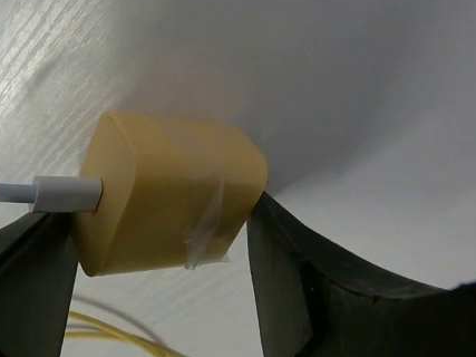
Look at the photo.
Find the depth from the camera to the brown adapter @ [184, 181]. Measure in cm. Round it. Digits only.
11
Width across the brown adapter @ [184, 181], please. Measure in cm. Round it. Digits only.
4
